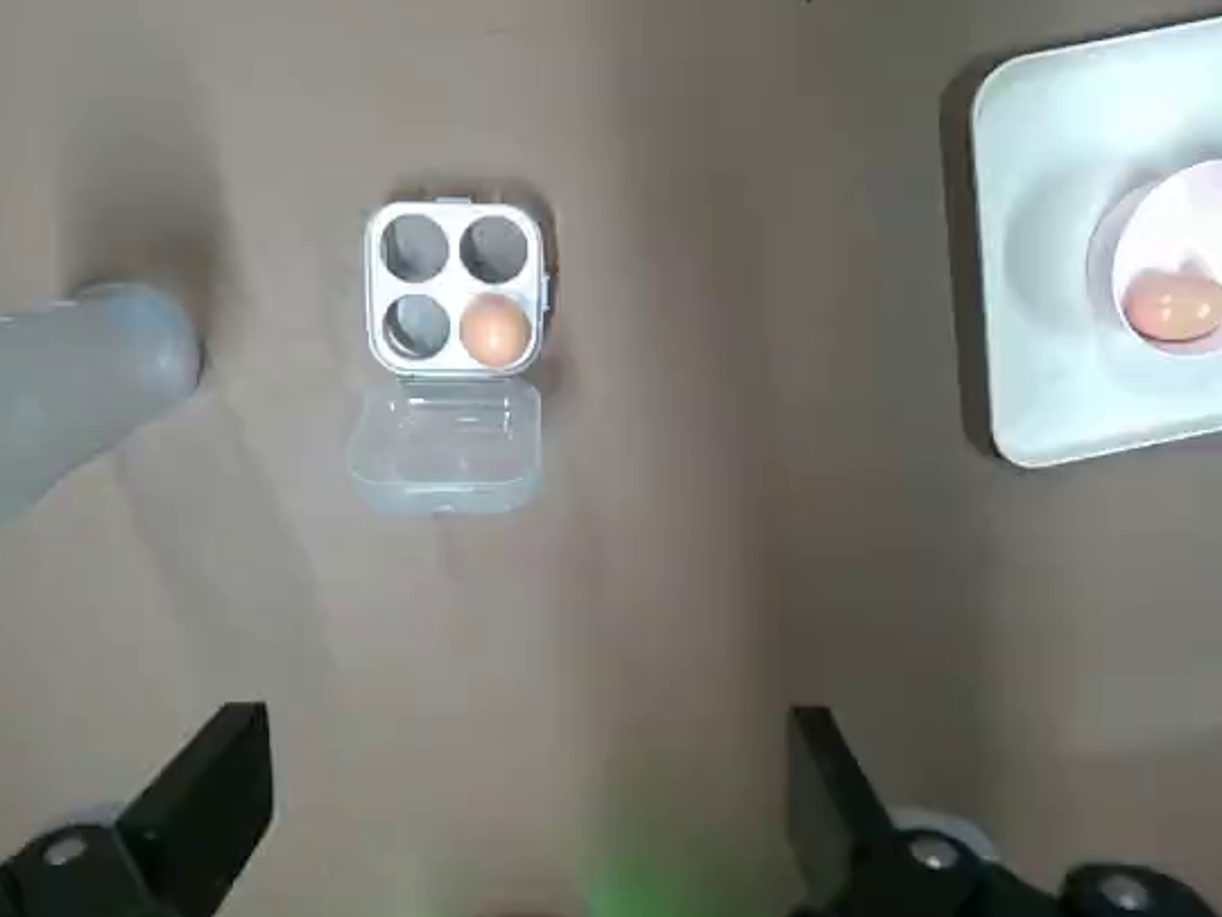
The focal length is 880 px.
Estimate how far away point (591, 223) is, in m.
0.546
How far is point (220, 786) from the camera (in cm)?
12.1
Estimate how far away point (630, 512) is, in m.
0.597
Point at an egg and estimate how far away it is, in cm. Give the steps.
Position in the image: (1171, 306)
Endpoints: (1174, 272), (1174, 345)
Span in pixels = 345 − 272 = 73 px
Real span ≈ 4.6 cm
Distance from the camera = focal length × real span / span in pixels = 880 × 4.6 / 73 = 55.5 cm
